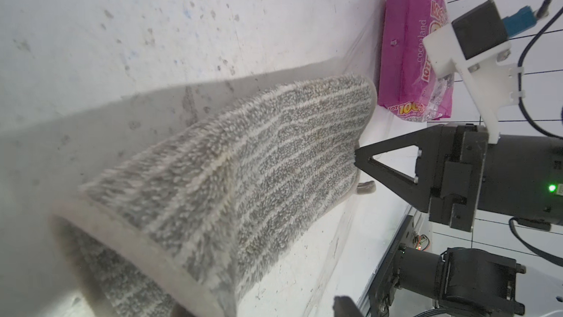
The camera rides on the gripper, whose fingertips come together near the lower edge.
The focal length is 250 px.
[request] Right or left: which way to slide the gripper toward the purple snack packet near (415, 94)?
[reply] For the purple snack packet, it's right.
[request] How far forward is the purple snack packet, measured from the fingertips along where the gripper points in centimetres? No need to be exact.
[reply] 23 centimetres.
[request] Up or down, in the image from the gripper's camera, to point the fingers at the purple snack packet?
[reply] In the picture, up.
